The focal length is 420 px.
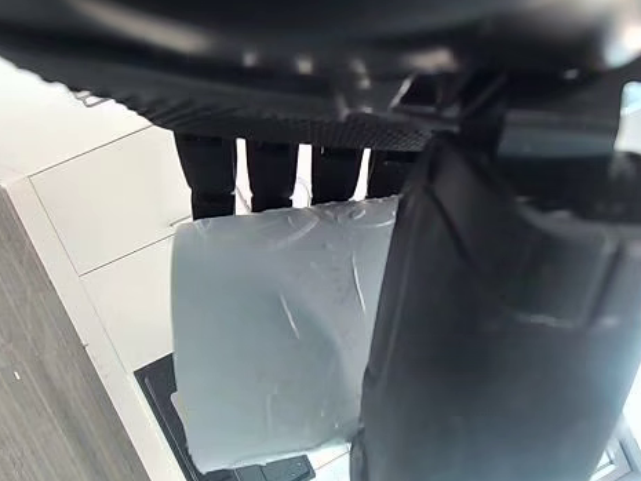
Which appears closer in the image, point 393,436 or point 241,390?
point 393,436

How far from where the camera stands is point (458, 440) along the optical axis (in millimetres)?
68

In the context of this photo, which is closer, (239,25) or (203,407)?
(239,25)

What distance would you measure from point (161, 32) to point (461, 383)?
63 mm

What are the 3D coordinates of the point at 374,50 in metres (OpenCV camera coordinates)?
(0.006, -0.023, 0.050)

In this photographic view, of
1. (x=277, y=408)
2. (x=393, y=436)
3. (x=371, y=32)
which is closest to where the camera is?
(x=371, y=32)

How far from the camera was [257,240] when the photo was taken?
113 mm

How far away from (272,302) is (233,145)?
0.160 feet

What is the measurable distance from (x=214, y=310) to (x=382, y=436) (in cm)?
5.2

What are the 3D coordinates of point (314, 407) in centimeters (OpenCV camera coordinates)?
(-0.1, 4.0, 10.2)

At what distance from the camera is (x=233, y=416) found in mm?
104

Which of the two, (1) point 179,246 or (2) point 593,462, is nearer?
(2) point 593,462

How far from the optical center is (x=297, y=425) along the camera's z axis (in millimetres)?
102

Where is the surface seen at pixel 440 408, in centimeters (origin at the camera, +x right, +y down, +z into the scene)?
(2.0, 2.7, 6.8)

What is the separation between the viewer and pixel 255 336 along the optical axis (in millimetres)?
106

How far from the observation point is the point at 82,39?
51 millimetres

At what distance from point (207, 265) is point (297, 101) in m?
0.064

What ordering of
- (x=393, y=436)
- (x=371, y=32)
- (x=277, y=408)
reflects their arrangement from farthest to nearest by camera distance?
(x=277, y=408)
(x=393, y=436)
(x=371, y=32)

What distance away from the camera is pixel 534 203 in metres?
0.052

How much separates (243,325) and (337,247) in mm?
31

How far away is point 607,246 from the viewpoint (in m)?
0.050

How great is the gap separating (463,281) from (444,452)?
1.25 inches

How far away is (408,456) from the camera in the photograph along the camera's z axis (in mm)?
75
